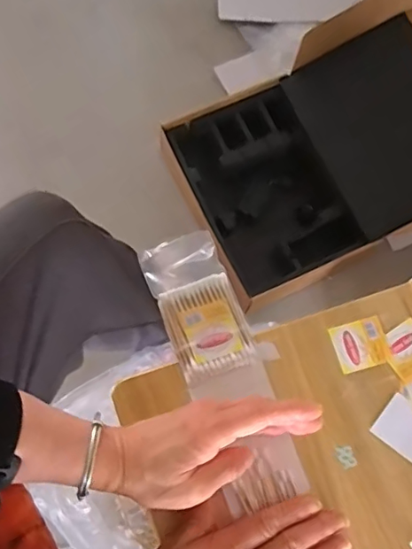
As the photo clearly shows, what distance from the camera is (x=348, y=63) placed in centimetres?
122.0

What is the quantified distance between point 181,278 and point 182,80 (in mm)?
1247

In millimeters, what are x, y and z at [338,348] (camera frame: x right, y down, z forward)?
(110, 65, 444)

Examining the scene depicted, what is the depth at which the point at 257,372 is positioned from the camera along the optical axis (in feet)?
1.423

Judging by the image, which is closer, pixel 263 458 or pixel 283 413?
pixel 283 413

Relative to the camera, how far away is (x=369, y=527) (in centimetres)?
39.6

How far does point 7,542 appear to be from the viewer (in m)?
0.440

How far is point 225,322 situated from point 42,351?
18.5cm

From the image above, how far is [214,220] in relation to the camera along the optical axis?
43.43 inches

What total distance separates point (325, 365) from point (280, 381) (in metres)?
0.040

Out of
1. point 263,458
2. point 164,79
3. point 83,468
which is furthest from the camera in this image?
point 164,79

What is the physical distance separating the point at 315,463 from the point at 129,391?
16.1 centimetres

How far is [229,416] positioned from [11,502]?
0.809 feet

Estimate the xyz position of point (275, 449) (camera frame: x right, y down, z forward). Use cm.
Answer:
(5.6, 14.2, 41.3)

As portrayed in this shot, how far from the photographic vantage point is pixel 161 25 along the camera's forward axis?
5.146 feet

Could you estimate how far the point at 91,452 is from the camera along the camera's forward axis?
1.128 ft

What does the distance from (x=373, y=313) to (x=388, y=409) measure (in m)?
0.081

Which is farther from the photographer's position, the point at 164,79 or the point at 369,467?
the point at 164,79

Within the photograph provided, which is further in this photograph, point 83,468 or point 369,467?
point 369,467

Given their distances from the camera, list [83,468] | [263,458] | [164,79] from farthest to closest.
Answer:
[164,79]
[263,458]
[83,468]

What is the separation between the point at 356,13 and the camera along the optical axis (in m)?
1.199

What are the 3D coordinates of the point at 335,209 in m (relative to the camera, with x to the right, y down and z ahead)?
(0.252, -0.116, 1.081)

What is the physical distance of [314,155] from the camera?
3.759 feet
